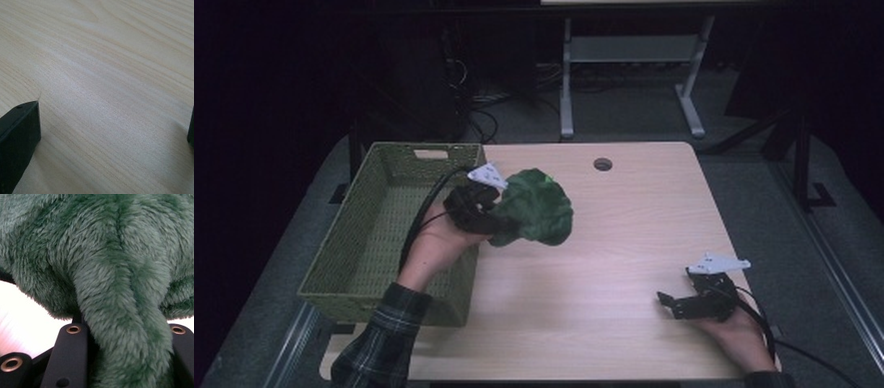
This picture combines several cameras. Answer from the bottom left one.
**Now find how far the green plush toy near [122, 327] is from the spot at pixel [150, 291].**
18 millimeters

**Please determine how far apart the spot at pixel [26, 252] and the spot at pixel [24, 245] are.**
3 millimeters

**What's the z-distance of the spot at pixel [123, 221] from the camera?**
70 millimeters

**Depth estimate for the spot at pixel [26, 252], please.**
79 millimeters

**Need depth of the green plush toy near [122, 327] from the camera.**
64 millimeters

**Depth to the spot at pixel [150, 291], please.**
69 millimeters

